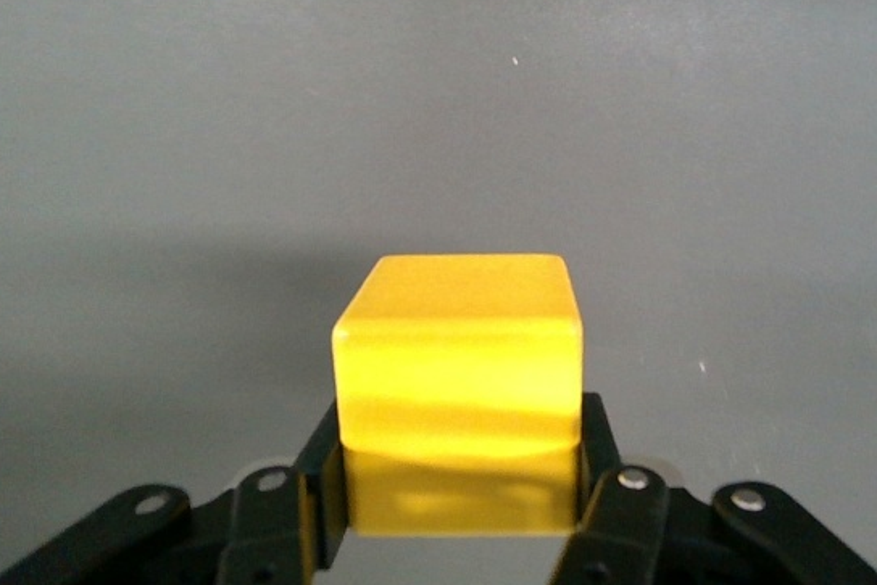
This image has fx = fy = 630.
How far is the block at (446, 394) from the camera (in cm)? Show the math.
Real span ~ 4.9 cm
Edges: (337, 394), (581, 394)
Span in pixels = 581 - 337 = 244 px
Distance from the camera = focal length * real span / span in pixels = 630 * 4.9 / 244 = 12.7 cm
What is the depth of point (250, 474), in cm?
11.7
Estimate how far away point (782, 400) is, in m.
0.422
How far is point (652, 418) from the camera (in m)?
0.426
